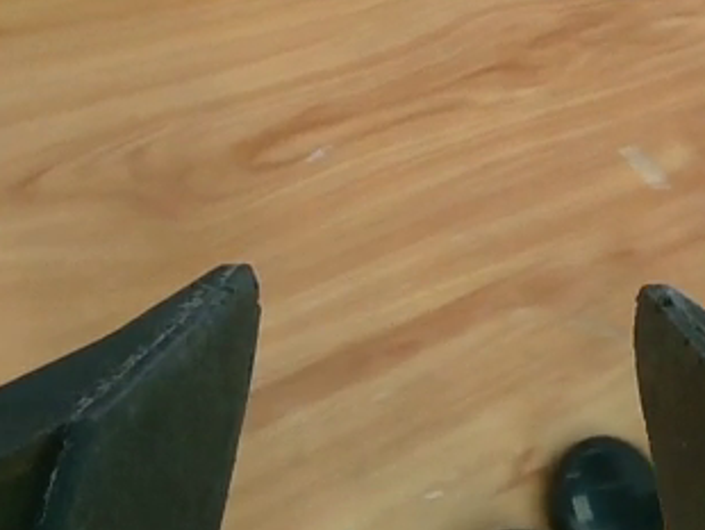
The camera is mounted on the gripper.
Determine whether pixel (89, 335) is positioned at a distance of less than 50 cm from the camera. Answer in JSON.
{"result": true}
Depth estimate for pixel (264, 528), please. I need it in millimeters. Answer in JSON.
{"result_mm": 311}
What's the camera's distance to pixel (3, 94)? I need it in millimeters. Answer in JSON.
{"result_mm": 349}
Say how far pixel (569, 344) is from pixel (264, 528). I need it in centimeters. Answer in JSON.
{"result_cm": 14.1}
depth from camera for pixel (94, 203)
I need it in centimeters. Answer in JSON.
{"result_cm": 34.1}
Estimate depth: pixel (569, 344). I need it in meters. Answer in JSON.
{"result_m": 0.363}
